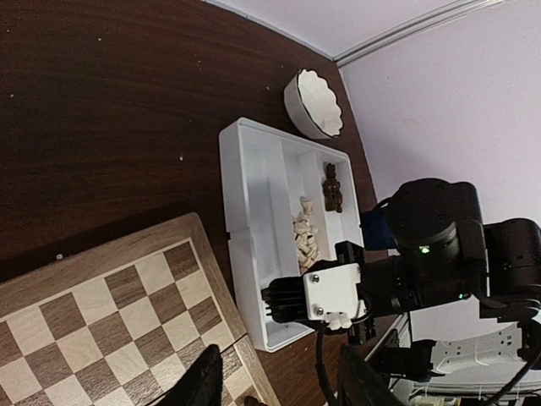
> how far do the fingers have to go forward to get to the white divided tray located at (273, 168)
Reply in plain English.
Around 32.1 centimetres forward.
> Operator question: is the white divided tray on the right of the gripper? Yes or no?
No.
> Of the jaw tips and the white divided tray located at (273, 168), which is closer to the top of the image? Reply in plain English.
The white divided tray located at (273, 168) is nearer the top of the image than the jaw tips.
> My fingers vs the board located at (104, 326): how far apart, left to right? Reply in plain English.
About 14.3 centimetres to the left.
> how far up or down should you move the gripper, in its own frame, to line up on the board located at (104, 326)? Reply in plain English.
Shift 7.6 centimetres down.
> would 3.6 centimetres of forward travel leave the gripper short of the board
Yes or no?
Yes.
